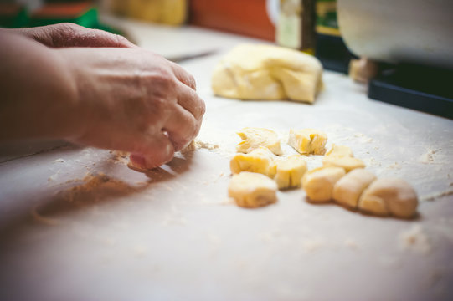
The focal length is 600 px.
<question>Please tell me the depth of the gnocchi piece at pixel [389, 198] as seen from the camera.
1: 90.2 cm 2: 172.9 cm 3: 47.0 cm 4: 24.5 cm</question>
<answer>3</answer>
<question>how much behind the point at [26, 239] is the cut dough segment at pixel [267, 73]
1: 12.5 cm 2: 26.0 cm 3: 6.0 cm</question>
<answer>2</answer>
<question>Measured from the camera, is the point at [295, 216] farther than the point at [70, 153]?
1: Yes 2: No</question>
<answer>2</answer>
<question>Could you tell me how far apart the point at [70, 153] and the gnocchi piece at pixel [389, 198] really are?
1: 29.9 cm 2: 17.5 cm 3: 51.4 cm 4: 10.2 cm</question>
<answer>1</answer>
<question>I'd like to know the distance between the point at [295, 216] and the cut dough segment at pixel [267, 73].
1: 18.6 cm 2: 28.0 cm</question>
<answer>2</answer>
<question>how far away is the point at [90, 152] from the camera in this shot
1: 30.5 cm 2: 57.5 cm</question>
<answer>2</answer>
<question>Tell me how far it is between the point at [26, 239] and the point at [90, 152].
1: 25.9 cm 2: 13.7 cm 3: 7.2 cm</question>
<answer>2</answer>
